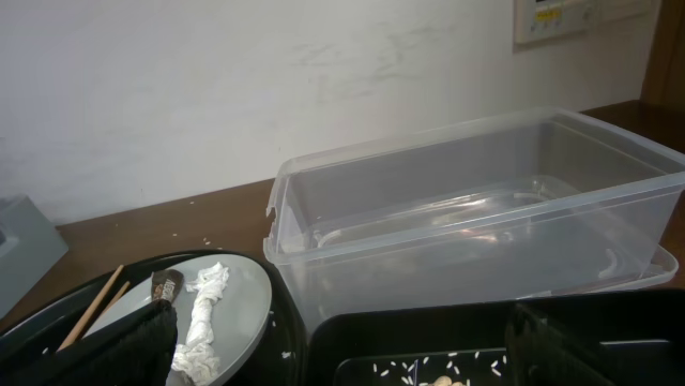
How far are you from the white tissue at 203,306? Measure from the fingertips. Use centimeters. Tell me briefly.
I estimate 30.2 cm.
How far sideways must you move the gripper to be aligned with the plate at 246,295 in centimeters? Tell me briefly.
From here, 10.0 cm to the left.
The plate at 246,295: how far in front of the fingers, along the direction the hand points in centimeters? Tell me briefly.
The plate at 246,295: 21.7 cm.
